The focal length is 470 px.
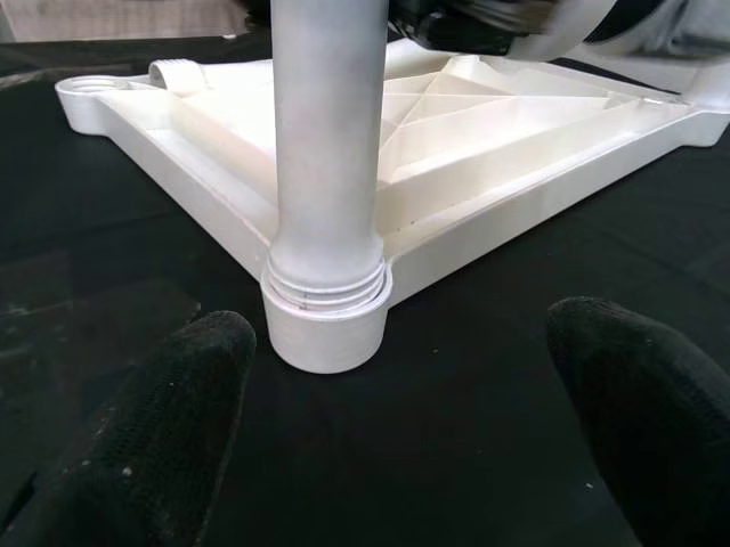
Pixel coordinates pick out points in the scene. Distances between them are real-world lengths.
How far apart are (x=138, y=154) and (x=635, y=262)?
32.5 cm

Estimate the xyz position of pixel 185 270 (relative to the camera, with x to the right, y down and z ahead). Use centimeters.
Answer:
(-9.0, -0.1, 22.9)

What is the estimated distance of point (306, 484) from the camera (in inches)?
5.75

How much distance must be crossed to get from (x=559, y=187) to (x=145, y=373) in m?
0.27

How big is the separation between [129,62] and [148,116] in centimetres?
25.4

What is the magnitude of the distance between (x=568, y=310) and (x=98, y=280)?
0.21 meters

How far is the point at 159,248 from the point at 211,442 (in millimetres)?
192

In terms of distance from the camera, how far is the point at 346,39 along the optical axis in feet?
0.41

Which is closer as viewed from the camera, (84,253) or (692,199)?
(84,253)

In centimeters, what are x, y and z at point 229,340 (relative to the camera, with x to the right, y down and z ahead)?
(-2.6, 1.3, 8.8)

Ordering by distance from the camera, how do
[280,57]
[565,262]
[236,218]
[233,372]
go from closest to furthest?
[233,372] → [280,57] → [236,218] → [565,262]

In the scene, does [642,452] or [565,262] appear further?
[565,262]

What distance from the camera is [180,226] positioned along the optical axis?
26.1cm

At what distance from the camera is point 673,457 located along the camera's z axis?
65 millimetres

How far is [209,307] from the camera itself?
0.683 feet

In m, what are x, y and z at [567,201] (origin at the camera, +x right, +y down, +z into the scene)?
(0.133, -0.048, 0.302)

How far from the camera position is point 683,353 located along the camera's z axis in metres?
0.07

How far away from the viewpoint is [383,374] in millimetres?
185

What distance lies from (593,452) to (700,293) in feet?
0.73

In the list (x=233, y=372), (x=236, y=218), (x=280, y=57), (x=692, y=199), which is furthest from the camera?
(x=692, y=199)

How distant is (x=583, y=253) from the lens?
27.3 centimetres

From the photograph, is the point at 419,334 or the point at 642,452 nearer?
the point at 642,452

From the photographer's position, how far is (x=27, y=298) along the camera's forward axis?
203 millimetres
